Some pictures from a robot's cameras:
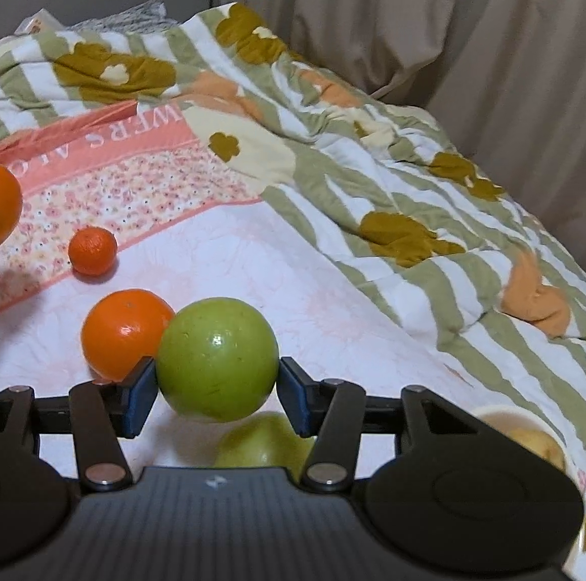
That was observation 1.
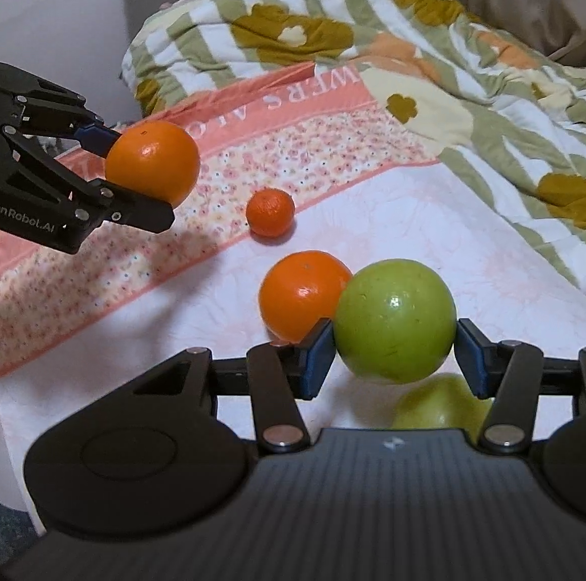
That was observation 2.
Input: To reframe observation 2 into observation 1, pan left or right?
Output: Right
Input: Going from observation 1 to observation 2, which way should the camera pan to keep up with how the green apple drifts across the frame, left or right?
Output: Right
